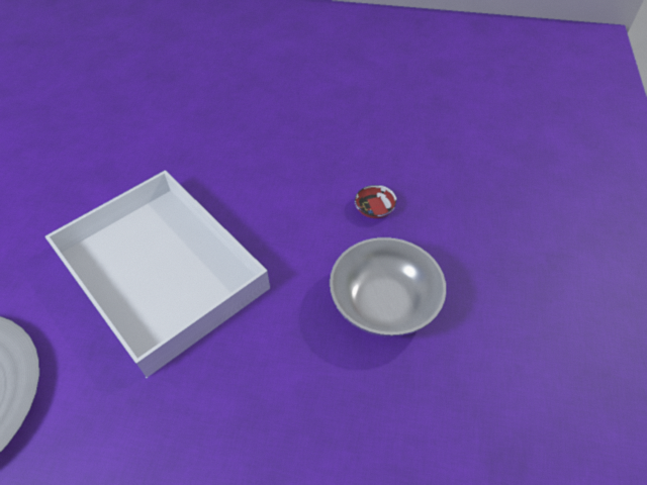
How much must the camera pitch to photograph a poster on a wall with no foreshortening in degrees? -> 52
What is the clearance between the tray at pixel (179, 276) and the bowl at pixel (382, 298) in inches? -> 2.9
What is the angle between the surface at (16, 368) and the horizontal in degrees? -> 16
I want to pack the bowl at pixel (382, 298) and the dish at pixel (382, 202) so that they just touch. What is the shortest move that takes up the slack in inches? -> 2.3
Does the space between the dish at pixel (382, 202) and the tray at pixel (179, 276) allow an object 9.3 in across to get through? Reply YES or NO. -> NO
